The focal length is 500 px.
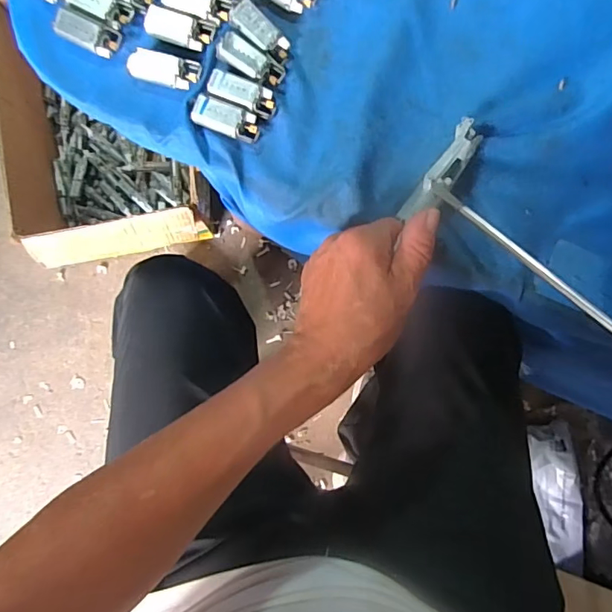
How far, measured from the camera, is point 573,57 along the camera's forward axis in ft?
1.140

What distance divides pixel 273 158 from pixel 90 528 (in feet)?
0.826

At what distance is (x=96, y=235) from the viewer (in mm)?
817

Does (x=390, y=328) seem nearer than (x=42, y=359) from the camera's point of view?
Yes

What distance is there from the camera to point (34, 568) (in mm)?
244

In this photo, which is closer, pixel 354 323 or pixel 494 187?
pixel 354 323

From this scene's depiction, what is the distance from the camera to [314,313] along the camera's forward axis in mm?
310

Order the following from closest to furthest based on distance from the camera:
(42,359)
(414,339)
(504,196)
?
1. (504,196)
2. (414,339)
3. (42,359)

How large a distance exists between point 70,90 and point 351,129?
0.665ft

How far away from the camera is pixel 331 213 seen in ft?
1.131

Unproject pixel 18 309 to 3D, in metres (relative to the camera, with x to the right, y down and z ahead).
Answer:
(-0.572, 0.007, 0.985)

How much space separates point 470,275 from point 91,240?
0.679 metres

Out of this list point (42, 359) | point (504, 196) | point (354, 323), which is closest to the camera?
point (354, 323)

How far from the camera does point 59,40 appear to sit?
0.353 meters

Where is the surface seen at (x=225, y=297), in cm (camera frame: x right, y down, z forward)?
(-8.4, -0.9, 52.3)

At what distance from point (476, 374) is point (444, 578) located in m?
0.178

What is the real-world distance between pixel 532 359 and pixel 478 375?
34.0cm

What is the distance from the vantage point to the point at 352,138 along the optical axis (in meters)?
0.335

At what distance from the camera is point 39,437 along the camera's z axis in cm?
97.5

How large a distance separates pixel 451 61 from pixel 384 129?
0.072 m

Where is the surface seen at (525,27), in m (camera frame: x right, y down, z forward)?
(0.155, -0.198, 0.352)

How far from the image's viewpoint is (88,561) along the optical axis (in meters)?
0.251

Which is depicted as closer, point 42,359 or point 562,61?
point 562,61
